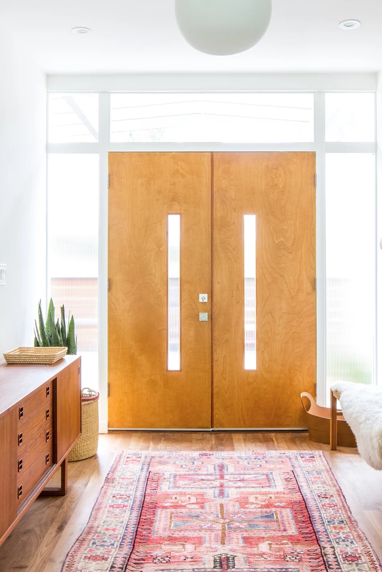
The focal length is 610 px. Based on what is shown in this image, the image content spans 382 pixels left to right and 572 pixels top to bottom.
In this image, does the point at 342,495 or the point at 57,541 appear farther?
the point at 342,495

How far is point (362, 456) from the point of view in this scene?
315 centimetres

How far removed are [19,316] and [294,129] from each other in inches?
97.9

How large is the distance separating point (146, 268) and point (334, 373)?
5.40 feet

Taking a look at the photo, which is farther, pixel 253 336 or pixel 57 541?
pixel 253 336

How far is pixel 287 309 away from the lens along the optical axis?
4.62 meters

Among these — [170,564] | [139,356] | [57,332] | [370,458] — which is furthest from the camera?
[139,356]

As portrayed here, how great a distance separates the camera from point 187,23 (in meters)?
2.12

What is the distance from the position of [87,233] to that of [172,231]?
65 centimetres

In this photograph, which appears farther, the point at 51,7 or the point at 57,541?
the point at 51,7

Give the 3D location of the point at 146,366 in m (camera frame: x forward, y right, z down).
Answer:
(4.59, -0.34, 0.61)

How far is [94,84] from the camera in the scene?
15.2 feet

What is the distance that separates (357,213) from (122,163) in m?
1.83

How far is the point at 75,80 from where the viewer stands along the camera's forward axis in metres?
4.65

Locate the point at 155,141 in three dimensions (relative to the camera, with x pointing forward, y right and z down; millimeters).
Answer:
(4659, -271, -1091)

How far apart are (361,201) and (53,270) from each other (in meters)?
2.41

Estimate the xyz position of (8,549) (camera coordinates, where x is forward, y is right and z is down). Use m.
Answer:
(2.60, -0.81, 1.16)

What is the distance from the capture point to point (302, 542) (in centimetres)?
269

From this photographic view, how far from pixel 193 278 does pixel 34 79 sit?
5.95 ft

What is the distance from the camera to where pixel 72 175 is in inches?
183

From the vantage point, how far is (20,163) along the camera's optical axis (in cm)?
398

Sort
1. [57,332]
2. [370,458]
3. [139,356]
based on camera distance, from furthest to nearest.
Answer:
[139,356], [57,332], [370,458]

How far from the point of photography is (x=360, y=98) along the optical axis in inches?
185
